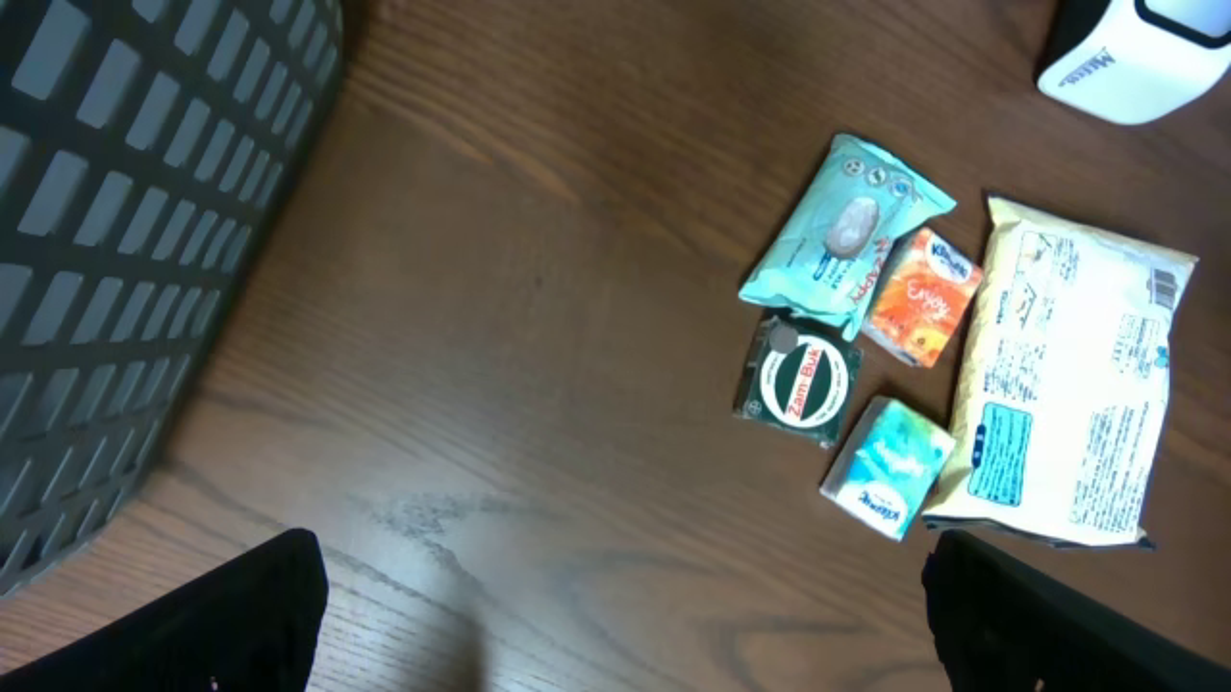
Q1. The white barcode scanner: which way does the small orange packet have to move to get there, right or left?
A1. Right.

Q2. Toward the small orange packet in the image: is the white barcode scanner moved up or down?
A2. Down.

Q3. Would a finger opening of 1 in be too small for the small orange packet? Return a boolean.
A3. True

